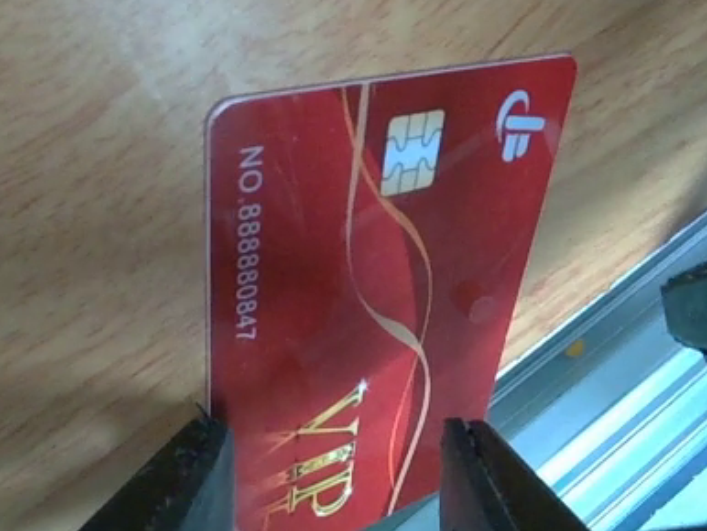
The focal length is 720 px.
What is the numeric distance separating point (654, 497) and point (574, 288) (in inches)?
4.09

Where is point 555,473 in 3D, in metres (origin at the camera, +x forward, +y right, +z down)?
(0.165, 0.045, 0.046)

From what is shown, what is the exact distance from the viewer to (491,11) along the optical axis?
0.274 ft

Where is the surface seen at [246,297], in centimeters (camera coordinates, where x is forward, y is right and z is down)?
(8.7, -1.3, 0.4)

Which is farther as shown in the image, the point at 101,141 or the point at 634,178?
the point at 634,178

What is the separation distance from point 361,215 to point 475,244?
0.023m

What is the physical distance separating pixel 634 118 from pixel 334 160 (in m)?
0.055

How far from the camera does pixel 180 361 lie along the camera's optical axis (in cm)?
8.7

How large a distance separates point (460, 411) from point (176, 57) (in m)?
0.085

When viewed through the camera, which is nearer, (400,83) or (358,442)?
(400,83)

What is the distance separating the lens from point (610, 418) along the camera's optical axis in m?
0.167

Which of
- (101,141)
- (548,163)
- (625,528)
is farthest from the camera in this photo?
(625,528)

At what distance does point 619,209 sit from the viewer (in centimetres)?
12.3

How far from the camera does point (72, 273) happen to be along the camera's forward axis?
72mm

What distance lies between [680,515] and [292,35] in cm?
19.9

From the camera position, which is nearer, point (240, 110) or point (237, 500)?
point (240, 110)

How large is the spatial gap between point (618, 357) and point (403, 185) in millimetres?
101

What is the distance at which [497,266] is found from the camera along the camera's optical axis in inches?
4.39

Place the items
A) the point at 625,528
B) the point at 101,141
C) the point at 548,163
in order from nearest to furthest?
the point at 101,141 < the point at 548,163 < the point at 625,528

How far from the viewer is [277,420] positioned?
0.334 ft

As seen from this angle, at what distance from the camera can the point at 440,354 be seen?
11.6 cm

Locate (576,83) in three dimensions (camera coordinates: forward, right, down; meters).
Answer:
(0.099, 0.031, -0.026)

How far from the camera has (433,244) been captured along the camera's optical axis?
10.0 cm
